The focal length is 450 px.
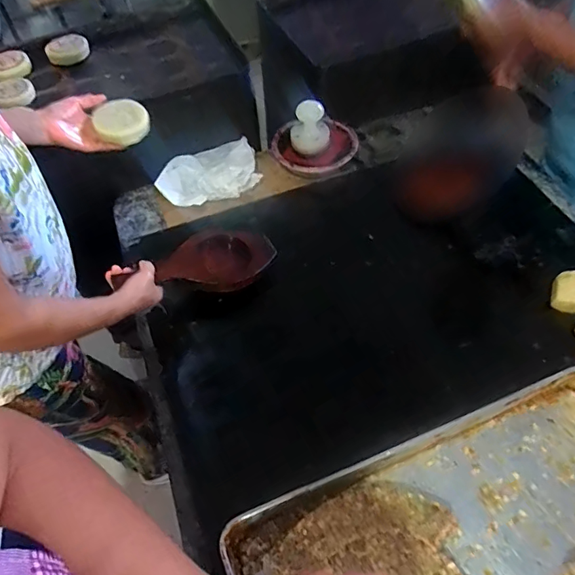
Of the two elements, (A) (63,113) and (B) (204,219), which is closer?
(A) (63,113)

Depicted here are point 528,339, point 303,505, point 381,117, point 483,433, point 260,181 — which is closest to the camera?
point 303,505

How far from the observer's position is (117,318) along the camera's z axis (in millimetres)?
697

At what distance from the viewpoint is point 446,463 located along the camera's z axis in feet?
2.162

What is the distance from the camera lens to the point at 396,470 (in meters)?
0.657

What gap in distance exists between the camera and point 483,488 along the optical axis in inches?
24.83

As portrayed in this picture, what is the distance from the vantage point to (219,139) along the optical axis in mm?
1064

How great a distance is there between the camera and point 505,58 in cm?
104.4

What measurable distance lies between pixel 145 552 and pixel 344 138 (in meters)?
0.938

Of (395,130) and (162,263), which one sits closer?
(162,263)

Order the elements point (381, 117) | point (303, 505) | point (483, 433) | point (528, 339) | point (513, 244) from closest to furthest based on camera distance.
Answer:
point (303, 505) < point (483, 433) < point (528, 339) < point (513, 244) < point (381, 117)

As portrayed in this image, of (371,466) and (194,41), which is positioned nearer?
(371,466)

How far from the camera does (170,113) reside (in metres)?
0.976

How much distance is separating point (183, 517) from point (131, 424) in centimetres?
38.4

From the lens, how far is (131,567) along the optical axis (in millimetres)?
276

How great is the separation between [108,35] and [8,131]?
0.732m

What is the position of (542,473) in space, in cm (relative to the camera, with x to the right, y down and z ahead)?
(36.1, 26.6, 64.1)

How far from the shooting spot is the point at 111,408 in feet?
2.855

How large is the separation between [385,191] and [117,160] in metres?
0.559

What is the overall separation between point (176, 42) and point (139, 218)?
42.4 cm

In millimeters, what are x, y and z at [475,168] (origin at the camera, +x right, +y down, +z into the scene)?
(401, -252, 1021)

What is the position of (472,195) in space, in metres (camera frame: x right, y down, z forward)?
(0.379, -0.187, 0.973)

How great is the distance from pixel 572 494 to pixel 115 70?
3.947ft
